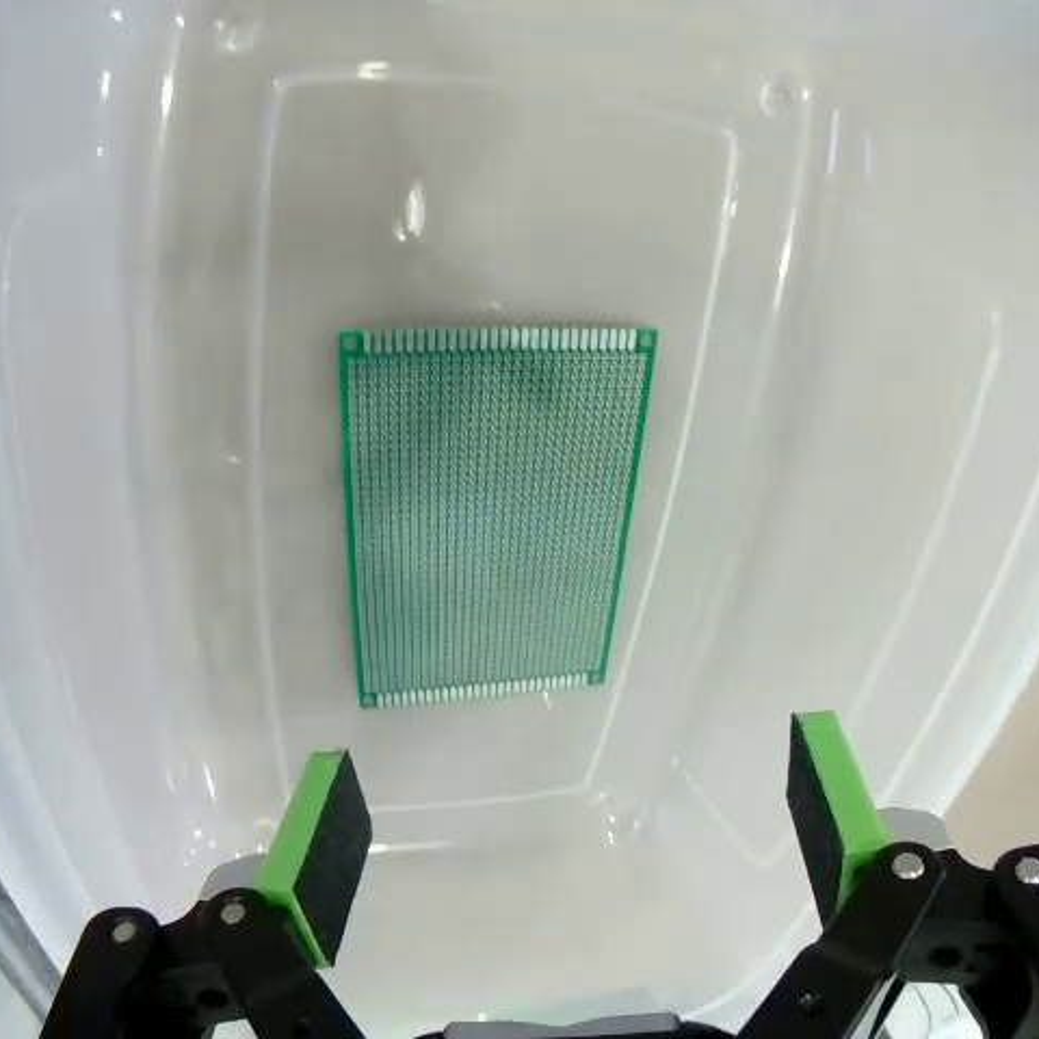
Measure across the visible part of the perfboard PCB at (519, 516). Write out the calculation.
Actual size ≈ 8.1 cm
Edge pixels: (347, 516), (630, 516)
Size in the image = 630 - 347 = 283 px
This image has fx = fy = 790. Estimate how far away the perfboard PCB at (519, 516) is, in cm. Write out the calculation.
Distance from the camera = focal length · actual size / size in the image = 790 · 8.1 / 283 = 22.6 cm
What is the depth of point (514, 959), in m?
0.271
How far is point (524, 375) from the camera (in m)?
0.199
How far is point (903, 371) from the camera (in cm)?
17.4
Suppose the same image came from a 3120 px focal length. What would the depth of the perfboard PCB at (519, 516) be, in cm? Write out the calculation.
Distance from the camera = focal length · actual size / size in the image = 3120 · 8.1 / 283 = 89.3 cm
